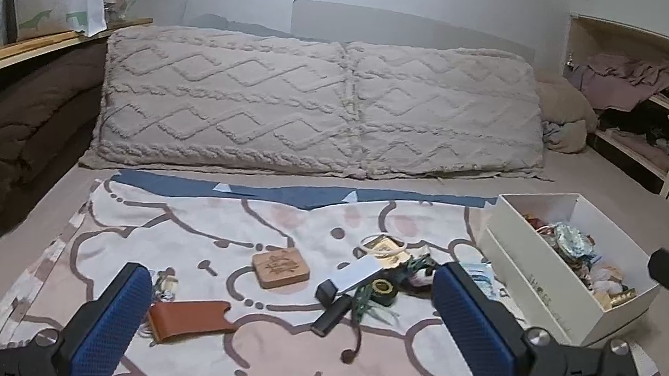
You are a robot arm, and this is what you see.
Query: Would a 0.16 m slot accommodate the wooden tag at [282, 267] widthwise? Answer in JSON.
Result: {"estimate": true}
Query: Tell me how far into the scene the white box sits, measured from the camera. [m] Answer in JSON.
Result: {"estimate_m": 0.346}
Query: What is the distance between the white box at [552, 296] and the wooden tag at [282, 267], measured point to point? [m] Answer in JSON.
Result: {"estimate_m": 0.413}
